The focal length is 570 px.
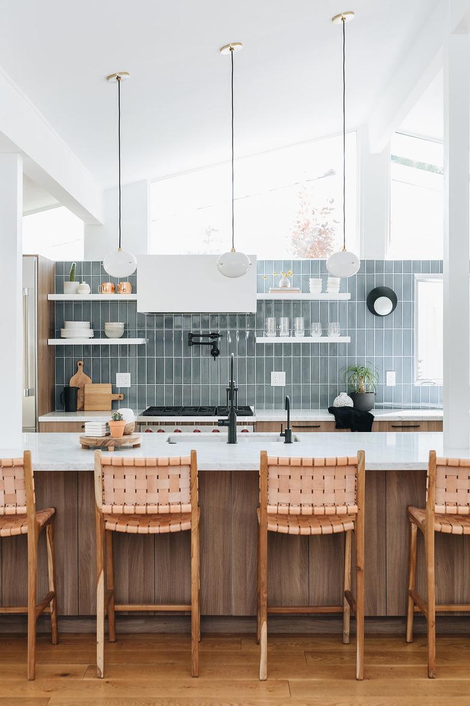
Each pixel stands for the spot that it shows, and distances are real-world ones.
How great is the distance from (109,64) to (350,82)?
6.52 feet

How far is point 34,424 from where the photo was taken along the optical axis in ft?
15.6

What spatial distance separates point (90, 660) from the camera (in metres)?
2.61

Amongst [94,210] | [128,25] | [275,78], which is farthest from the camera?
[94,210]

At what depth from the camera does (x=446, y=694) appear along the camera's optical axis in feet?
7.70

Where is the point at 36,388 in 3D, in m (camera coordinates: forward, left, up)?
(4.83, 1.67, -0.30)

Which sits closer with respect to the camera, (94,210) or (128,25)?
(128,25)

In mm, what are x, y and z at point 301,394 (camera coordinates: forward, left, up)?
(5465, -634, -393)

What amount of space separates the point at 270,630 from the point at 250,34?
3156 mm

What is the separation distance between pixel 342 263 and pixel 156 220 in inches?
108

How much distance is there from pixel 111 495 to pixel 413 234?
4190mm

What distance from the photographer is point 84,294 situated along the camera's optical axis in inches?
203

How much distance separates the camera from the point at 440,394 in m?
5.44

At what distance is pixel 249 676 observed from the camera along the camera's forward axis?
247 cm

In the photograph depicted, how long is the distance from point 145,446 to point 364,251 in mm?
3267

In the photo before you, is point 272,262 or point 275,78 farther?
point 272,262

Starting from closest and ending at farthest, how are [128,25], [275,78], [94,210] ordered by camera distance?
[128,25] < [275,78] < [94,210]

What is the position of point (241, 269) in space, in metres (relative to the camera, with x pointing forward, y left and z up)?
(3.45, -0.04, 0.50)

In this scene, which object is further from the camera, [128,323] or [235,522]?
[128,323]

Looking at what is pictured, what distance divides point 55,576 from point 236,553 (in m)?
0.89

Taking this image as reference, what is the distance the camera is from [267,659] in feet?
8.55

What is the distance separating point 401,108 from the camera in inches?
169

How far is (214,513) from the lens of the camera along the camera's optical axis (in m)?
2.85
